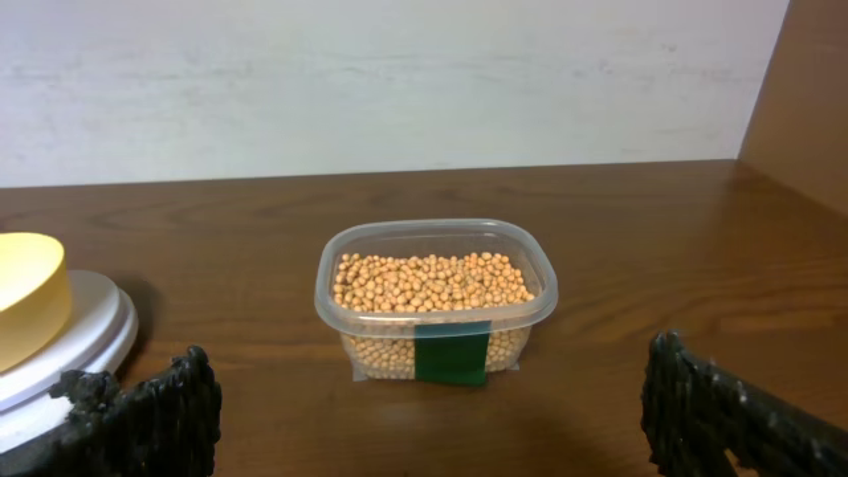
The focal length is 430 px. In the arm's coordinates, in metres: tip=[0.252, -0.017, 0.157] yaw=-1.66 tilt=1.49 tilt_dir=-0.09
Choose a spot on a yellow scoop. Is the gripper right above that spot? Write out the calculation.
Yellow scoop: at (33, 276)
Going straight down, the gripper lands: below the picture
Error right in the picture ≈ -0.253 m
Error up in the picture ≈ 0.163 m
Picture right, in the arm's axes = (cos(yaw), sin(yaw)) = (cos(-1.66), sin(-1.66)) = (-0.089, -0.996)
Picture up, in the arm's axes = (-sin(yaw), cos(yaw)) = (0.996, -0.089)
Move = error right · picture right + error up · picture up = -0.253 · (-0.089, -0.996) + 0.163 · (0.996, -0.089) = (0.185, 0.237) m
Goal = tip + move = (0.252, -0.017) + (0.185, 0.237) = (0.437, 0.220) m
Length of the move = √(0.185² + 0.237²) = 0.301 m
Lined up (within 0.02 m)? 0.301 ≥ 0.02, so no
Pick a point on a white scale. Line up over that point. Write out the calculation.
White scale: at (89, 349)
Going straight down, the gripper lands: below the picture
Error right in the picture ≈ -0.221 m
Error up in the picture ≈ 0.144 m
Picture right, in the arm's axes = (cos(yaw), sin(yaw)) = (cos(-1.66), sin(-1.66)) = (-0.089, -0.996)
Picture up, in the arm's axes = (-sin(yaw), cos(yaw)) = (0.996, -0.089)
Move = error right · picture right + error up · picture up = -0.221 · (-0.089, -0.996) + 0.144 · (0.996, -0.089) = (0.163, 0.207) m
Goal = tip + move = (0.252, -0.017) + (0.163, 0.207) = (0.415, 0.190) m
Length of the move = √(0.163² + 0.207²) = 0.263 m
Lined up to begin with (within 0.02 m)? 0.263 ≥ 0.02, so no
